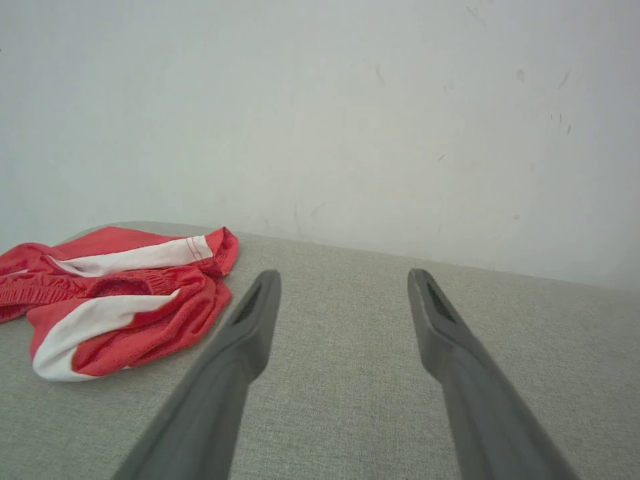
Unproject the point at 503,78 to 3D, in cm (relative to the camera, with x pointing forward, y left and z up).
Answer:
(44.1, -26.2, 23.3)

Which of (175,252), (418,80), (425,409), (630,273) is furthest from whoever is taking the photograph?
(630,273)

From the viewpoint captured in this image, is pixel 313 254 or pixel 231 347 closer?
pixel 231 347

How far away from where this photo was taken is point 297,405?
242mm

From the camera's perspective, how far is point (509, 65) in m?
0.43

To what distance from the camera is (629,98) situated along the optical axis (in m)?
0.42

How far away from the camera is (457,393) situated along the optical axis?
0.214ft

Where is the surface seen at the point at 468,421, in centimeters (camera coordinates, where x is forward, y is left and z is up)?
(5.9, -2.7, -3.4)

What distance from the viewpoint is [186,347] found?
0.933 ft

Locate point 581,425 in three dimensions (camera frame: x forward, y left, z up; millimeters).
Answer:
(227, -196, -141)

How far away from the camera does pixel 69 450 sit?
21.7 cm

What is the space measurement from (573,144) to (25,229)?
1081 mm

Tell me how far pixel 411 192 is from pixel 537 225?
0.23 metres

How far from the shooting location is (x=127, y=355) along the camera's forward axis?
0.25 metres

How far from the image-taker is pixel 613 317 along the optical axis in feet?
1.17

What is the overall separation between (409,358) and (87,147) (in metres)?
0.67

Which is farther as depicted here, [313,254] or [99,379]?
[313,254]

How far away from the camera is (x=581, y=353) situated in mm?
295

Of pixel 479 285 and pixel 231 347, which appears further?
pixel 479 285

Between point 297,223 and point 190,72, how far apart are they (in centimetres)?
29.9

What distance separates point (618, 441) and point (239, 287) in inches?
13.85

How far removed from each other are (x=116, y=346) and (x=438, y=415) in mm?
242

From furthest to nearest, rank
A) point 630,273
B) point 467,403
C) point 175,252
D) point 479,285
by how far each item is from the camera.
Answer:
point 630,273
point 479,285
point 175,252
point 467,403
